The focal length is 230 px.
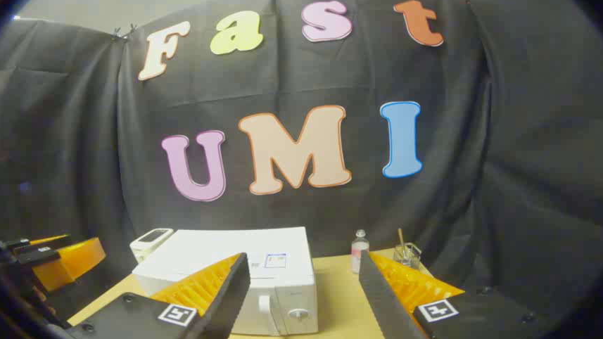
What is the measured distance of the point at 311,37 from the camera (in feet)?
2.220

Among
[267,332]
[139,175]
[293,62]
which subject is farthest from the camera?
[139,175]

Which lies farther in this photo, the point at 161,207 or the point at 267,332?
the point at 161,207

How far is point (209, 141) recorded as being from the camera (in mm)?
754

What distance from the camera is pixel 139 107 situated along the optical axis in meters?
0.730

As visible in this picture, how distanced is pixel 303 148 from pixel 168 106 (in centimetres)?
55.0

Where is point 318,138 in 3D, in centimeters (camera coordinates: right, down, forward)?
(5.6, -11.4, 74.1)

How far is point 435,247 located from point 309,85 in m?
0.921

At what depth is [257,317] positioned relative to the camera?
0.392 meters

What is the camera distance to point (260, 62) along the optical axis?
2.293 feet

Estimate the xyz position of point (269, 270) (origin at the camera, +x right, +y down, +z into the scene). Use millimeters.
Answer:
(-65, 239, 428)

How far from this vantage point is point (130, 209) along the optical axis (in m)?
0.825

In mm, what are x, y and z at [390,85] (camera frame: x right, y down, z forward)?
(309, -329, 697)

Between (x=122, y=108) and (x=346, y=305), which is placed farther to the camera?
(x=122, y=108)

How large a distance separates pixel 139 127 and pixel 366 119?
0.888 metres

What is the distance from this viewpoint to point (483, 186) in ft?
2.380

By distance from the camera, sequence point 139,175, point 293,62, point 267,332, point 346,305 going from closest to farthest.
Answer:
1. point 267,332
2. point 346,305
3. point 293,62
4. point 139,175

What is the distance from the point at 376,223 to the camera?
0.807 m

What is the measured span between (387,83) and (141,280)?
98.2cm

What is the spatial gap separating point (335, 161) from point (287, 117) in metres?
0.233

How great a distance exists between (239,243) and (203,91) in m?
0.598

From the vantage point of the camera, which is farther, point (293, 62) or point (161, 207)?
point (161, 207)

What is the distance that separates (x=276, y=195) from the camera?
788 mm
